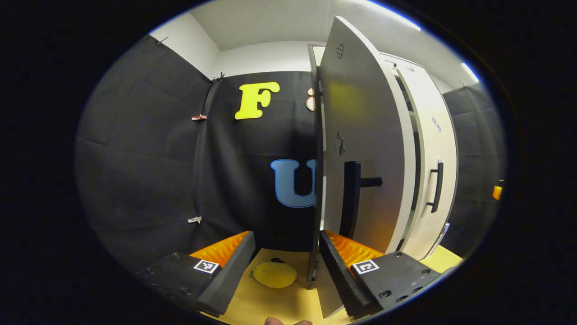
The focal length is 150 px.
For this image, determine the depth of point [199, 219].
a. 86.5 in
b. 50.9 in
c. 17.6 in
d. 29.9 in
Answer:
d
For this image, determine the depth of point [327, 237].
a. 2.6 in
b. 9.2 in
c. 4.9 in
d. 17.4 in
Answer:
c
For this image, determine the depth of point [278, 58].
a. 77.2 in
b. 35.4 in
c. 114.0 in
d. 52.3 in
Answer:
b
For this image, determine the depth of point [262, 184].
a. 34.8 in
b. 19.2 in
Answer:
a
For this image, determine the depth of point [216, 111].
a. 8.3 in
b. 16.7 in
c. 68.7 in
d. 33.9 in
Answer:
d
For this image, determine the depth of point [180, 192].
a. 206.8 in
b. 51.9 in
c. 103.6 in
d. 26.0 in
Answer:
d
